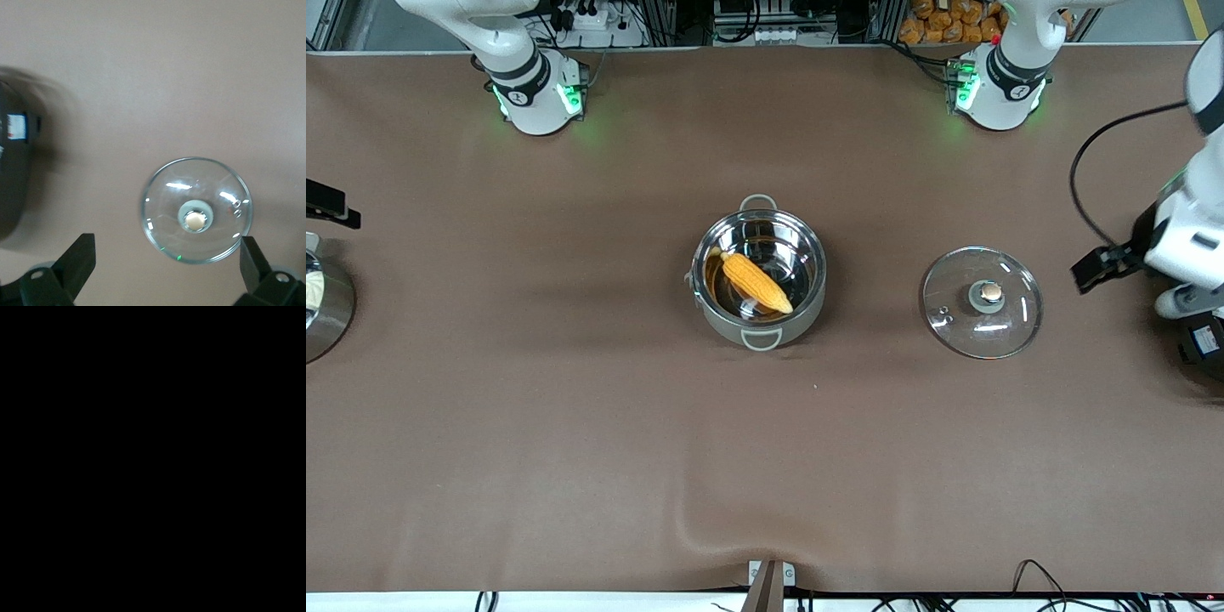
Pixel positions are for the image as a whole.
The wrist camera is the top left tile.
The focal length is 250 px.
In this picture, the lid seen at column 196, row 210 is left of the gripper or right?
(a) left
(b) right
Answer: b
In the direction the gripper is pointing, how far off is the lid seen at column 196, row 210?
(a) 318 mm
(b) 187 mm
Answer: a
